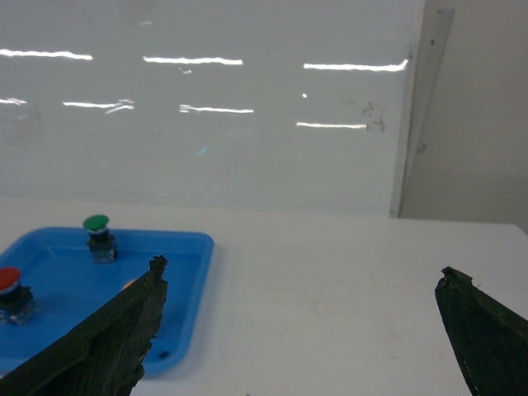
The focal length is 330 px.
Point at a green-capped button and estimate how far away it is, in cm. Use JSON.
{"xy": [96, 222], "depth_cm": 51.0}
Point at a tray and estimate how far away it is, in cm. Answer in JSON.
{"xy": [72, 297], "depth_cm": 47.4}
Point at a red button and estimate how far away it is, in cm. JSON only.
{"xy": [13, 276], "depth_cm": 40.6}
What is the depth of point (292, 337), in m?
0.439
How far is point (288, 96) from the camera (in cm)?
66.3
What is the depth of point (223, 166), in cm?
70.5
